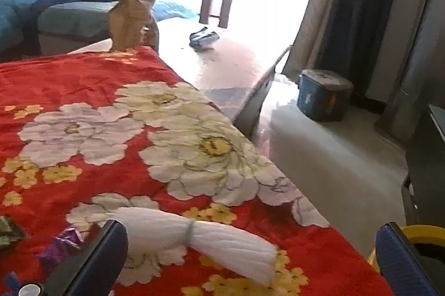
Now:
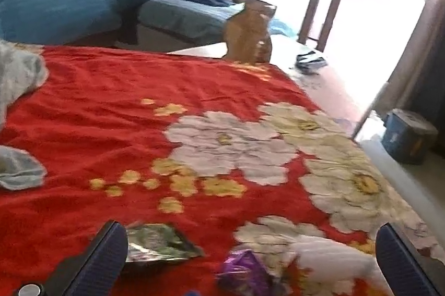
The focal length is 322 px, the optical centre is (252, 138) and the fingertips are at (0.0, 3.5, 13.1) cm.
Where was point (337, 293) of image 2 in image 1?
[163, 264]
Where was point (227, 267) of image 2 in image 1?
[49, 247]
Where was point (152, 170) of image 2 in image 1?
[2, 170]
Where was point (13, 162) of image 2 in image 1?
out of view
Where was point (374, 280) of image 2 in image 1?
[198, 245]
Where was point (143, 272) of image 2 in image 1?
out of view
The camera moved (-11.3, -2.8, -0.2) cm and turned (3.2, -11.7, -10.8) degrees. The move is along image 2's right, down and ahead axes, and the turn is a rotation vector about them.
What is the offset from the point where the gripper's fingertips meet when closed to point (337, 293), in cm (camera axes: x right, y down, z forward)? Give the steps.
Match in image 1: (163, 264)
Lens distortion: too large to triangulate
Depth by eye ≈ 24.4 cm
Right of the camera ≈ 7.2 cm
Down from the camera ≈ 13.2 cm
Offset = (right, down, depth) - fingertips = (7.2, 13.2, 24.4) - (0.0, 3.5, 13.1) = (7.2, 9.7, 11.3) cm
Between the fingers? no
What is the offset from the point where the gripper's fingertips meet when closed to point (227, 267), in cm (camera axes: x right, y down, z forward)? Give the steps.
Match in image 1: (49, 247)
Lens distortion: too large to triangulate
Depth by eye ≈ 23.7 cm
Right of the camera ≈ -1.9 cm
Down from the camera ≈ 10.1 cm
Offset = (right, down, depth) - fingertips = (-1.9, 10.1, 23.7) - (0.0, 3.5, 13.1) = (-1.9, 6.6, 10.6) cm
Between the fingers? no
